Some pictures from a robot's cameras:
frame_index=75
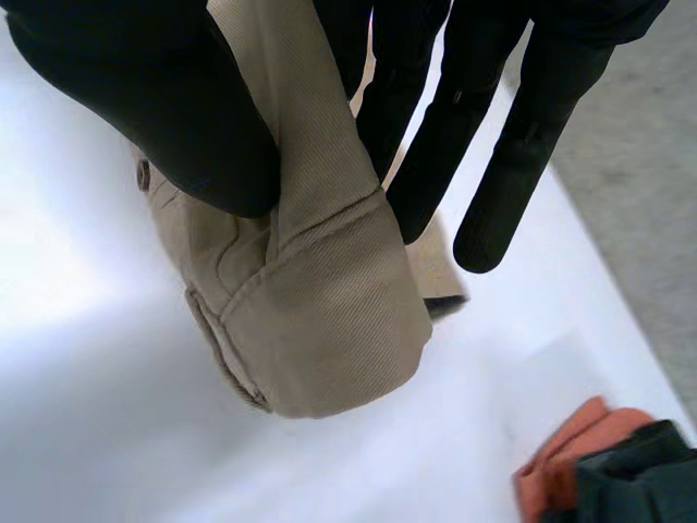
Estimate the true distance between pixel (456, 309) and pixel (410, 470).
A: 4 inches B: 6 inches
B
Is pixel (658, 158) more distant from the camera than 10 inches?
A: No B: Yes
B
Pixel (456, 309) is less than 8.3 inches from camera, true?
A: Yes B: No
B
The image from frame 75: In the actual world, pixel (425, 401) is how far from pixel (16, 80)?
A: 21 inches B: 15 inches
B
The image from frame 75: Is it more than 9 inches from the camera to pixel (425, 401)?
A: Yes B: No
A
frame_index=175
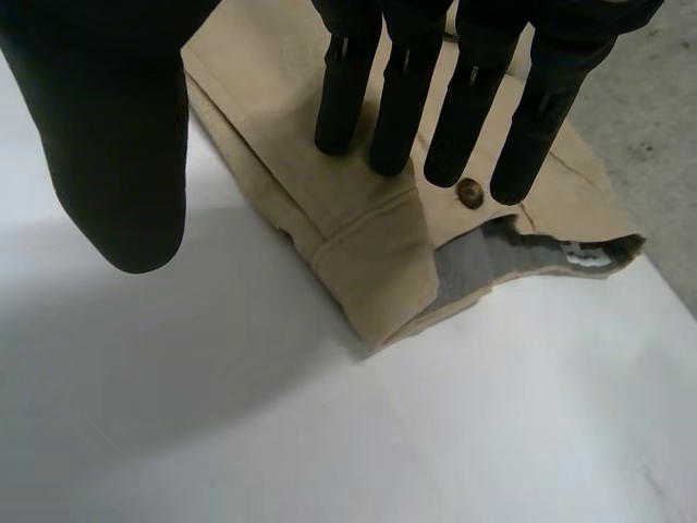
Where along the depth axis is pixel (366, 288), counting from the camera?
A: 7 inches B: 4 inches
A
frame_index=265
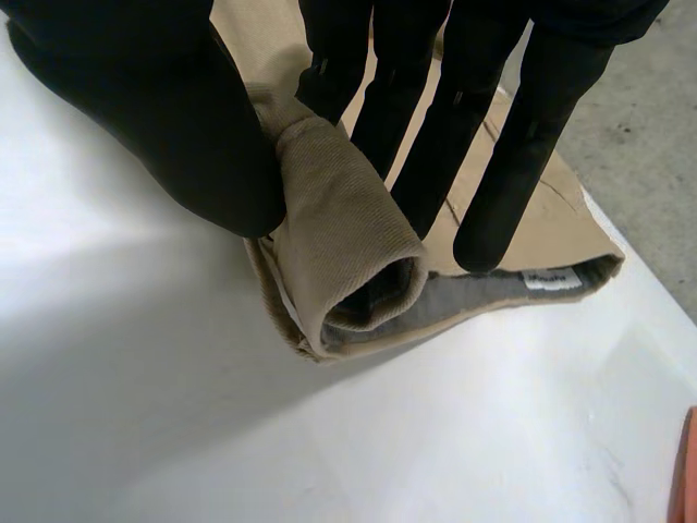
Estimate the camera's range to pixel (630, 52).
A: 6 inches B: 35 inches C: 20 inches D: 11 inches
C
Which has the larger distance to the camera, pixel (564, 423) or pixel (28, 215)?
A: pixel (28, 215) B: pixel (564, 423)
B
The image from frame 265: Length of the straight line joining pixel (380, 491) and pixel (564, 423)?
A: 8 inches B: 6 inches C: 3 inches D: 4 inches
B
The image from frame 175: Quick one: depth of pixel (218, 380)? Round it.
5 inches
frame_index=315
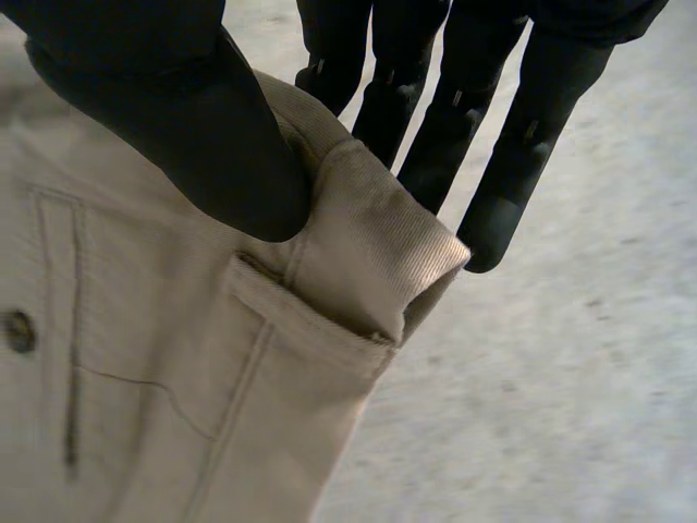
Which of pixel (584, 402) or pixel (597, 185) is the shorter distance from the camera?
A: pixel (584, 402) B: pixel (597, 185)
A
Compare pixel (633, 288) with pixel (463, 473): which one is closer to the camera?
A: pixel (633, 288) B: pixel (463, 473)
B
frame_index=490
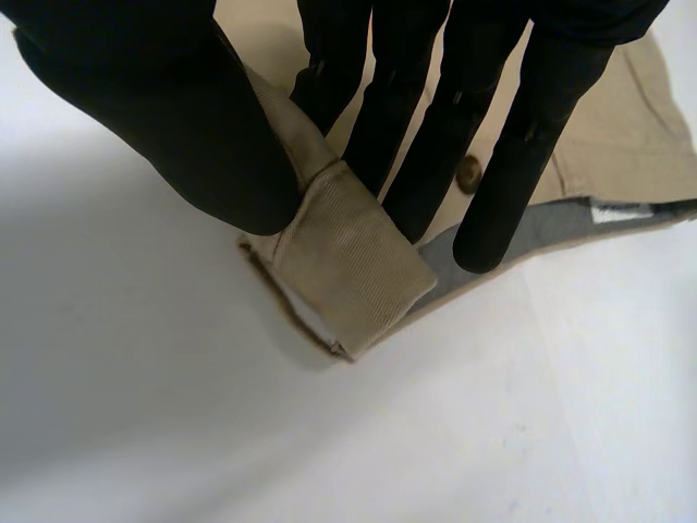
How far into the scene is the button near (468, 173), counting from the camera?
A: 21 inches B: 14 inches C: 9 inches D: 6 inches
C
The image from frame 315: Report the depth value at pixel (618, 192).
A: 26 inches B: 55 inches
A
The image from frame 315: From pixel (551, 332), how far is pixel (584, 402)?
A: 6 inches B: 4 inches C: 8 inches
B
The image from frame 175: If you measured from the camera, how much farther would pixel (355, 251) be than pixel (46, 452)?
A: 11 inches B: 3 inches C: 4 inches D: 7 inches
B
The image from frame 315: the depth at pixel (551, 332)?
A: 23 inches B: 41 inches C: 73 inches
A
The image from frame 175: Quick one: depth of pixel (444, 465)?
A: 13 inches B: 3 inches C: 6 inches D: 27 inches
C
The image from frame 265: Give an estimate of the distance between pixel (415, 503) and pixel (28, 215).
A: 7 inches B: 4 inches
A
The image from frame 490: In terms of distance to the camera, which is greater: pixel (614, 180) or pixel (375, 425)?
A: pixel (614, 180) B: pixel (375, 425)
A
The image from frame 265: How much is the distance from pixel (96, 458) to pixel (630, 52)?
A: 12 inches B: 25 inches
B
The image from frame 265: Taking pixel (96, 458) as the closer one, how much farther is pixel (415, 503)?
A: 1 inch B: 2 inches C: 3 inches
B
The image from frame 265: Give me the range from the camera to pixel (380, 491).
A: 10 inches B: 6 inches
B
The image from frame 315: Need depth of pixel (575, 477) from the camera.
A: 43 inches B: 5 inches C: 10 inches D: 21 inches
D
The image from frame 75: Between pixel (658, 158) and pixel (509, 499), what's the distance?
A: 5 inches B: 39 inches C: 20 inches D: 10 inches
C
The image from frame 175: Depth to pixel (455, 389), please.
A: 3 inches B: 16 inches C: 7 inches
C
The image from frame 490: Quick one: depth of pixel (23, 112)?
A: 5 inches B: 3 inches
A
